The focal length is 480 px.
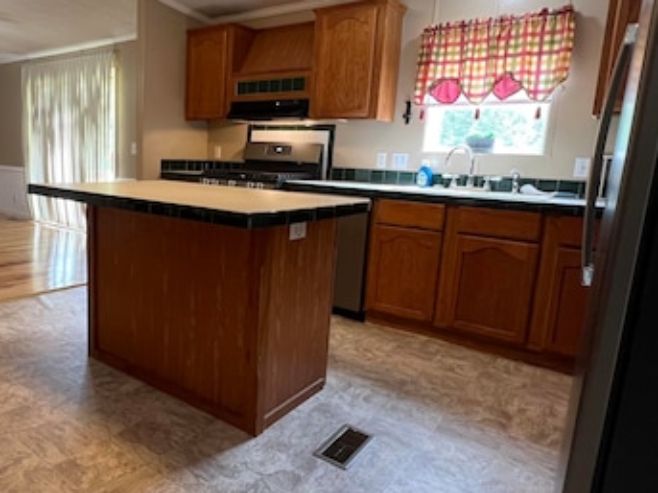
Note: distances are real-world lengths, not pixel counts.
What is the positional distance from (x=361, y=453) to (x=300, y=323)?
0.55 metres

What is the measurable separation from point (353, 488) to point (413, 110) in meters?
2.78

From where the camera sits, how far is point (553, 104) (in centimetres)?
344

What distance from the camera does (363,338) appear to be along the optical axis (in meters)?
3.13

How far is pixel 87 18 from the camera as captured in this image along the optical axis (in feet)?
14.3

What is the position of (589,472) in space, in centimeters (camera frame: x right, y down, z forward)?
(67, 61, 153)

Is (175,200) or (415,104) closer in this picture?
(175,200)

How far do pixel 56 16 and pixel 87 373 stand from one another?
3.89 meters

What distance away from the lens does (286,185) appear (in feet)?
11.9

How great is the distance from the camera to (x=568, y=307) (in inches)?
113

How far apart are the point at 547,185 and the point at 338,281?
1.44 m

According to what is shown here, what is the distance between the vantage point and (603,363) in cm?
147

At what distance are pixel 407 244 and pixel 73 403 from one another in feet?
7.02

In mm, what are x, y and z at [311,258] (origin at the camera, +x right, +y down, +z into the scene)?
(-98, 47, 2111)

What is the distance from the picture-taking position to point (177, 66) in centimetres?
418

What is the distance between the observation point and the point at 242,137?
442 centimetres

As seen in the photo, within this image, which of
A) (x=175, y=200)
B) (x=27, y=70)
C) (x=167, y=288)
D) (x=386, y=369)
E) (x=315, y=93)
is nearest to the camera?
(x=175, y=200)

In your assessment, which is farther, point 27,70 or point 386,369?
point 27,70

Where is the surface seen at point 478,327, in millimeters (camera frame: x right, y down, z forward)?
(805, 460, 3096)

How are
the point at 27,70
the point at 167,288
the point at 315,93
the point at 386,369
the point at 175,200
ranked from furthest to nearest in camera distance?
1. the point at 27,70
2. the point at 315,93
3. the point at 386,369
4. the point at 167,288
5. the point at 175,200

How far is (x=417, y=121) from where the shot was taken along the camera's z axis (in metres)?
3.79

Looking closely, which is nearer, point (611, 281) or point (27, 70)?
point (611, 281)

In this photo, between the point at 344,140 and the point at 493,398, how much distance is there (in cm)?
224
